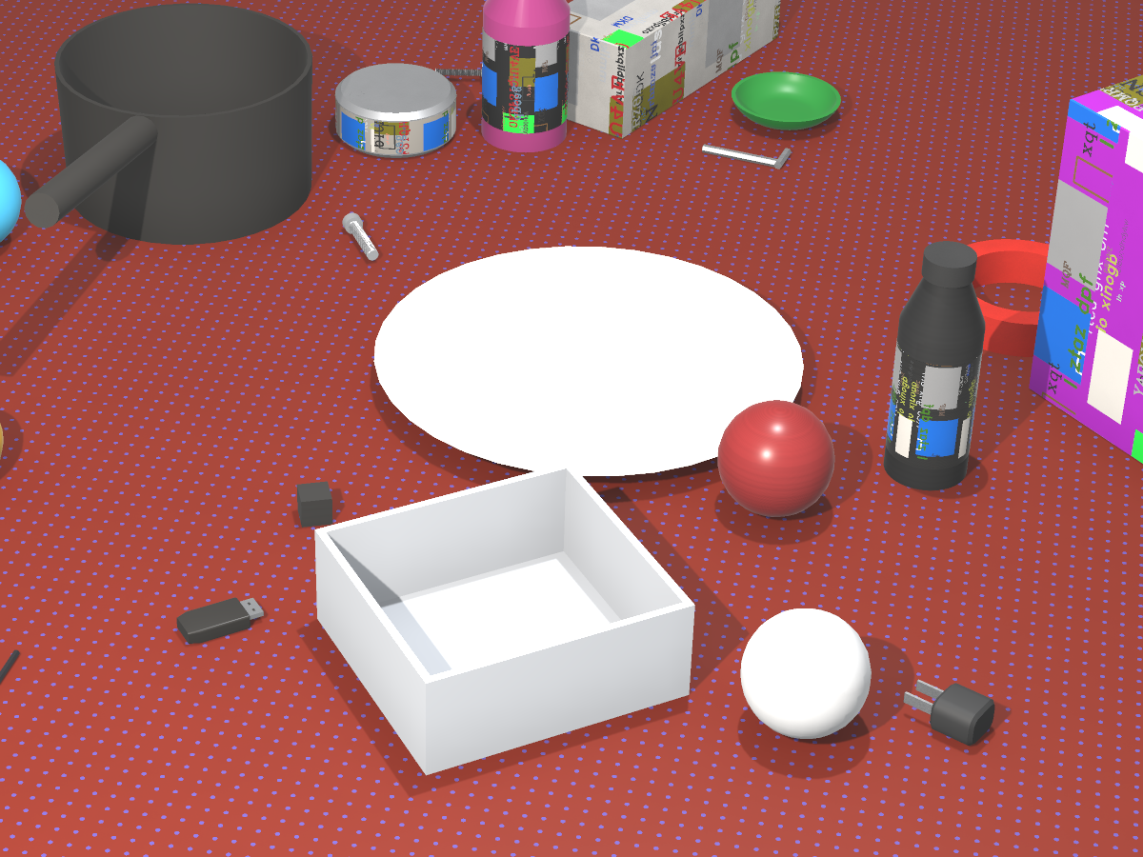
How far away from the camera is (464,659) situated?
1.480 meters

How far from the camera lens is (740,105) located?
1991 mm

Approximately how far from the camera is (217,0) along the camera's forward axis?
2.150 meters

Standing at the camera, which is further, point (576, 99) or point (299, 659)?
point (576, 99)

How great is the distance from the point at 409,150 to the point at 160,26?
0.191 metres

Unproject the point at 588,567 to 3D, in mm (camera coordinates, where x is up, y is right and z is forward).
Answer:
(-76, 9, 1536)

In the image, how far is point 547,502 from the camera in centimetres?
153.8

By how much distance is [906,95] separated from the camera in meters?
2.049

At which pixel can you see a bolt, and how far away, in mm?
(359,234), 1838 mm

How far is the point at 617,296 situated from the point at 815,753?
0.446m

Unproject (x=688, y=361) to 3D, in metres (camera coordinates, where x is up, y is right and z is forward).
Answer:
(0.042, 0.072, 1.730)

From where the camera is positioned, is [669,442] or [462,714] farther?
[669,442]

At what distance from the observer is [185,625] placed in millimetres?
1490

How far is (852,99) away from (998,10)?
20.3 centimetres

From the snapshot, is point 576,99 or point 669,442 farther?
point 576,99

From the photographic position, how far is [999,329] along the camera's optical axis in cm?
174.6

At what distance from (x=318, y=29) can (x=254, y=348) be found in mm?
455

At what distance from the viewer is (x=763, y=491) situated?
1565mm

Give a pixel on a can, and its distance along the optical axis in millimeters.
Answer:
(395, 110), 1930 millimeters
